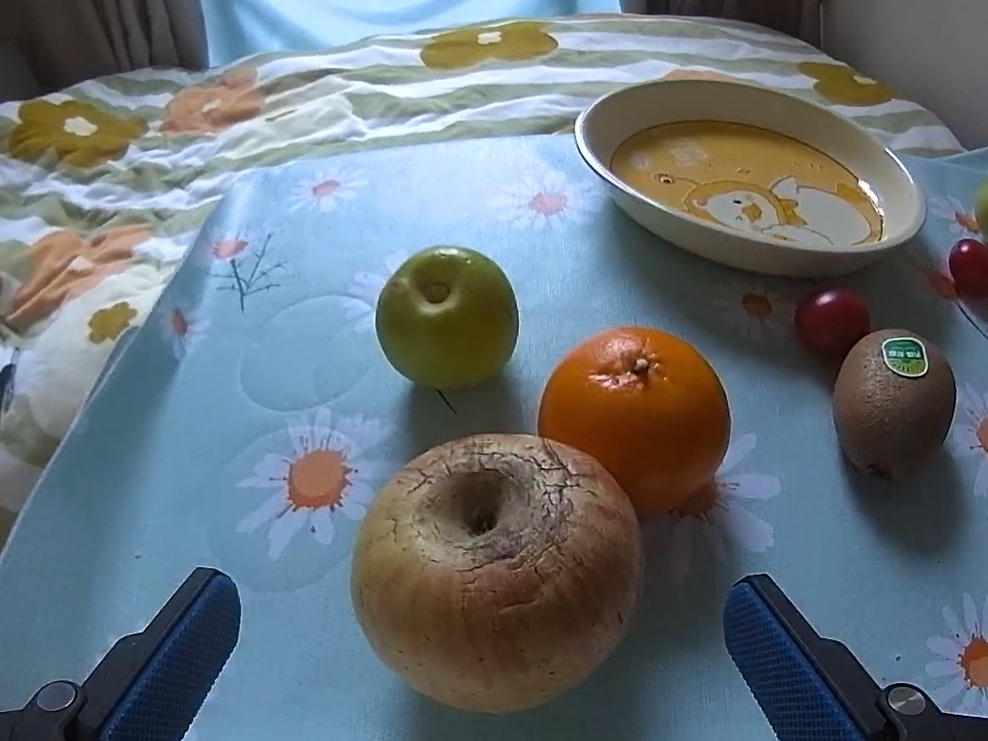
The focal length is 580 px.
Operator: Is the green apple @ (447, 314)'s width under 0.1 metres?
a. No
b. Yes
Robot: b
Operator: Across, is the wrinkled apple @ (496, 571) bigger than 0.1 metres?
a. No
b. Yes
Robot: a
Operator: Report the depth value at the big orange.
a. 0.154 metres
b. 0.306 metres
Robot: a
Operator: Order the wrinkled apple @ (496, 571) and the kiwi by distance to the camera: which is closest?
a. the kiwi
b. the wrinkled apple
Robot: b
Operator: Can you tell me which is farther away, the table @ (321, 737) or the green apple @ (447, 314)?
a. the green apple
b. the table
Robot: a
